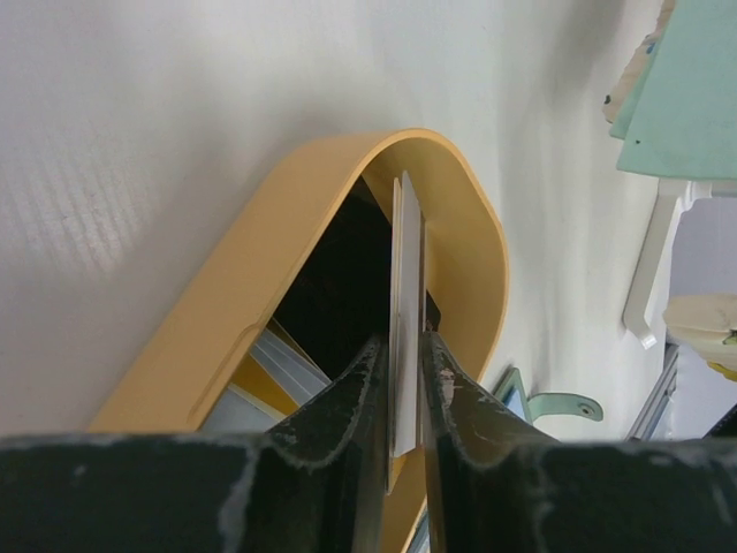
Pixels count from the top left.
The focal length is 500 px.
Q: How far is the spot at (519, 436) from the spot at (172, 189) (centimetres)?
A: Roughly 10.9 centimeters.
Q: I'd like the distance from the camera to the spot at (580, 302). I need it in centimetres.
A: Roughly 37.4 centimeters.
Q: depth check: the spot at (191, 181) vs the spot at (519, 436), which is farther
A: The spot at (191, 181).
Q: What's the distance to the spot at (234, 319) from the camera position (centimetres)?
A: Roughly 12.0 centimeters.
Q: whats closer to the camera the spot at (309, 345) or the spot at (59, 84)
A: The spot at (59, 84).
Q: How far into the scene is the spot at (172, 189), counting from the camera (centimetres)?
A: Roughly 13.7 centimeters.
